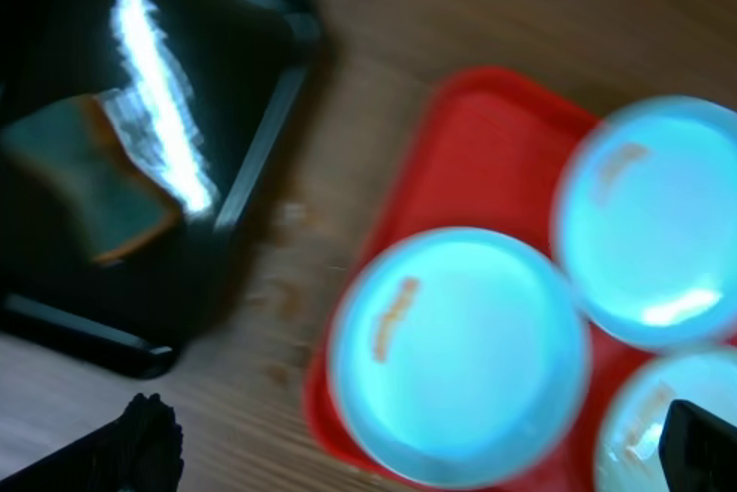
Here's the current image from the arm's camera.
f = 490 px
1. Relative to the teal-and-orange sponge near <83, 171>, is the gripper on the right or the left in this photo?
right
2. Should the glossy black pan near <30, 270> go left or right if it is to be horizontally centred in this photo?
right
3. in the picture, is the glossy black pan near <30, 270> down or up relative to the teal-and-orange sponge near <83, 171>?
down
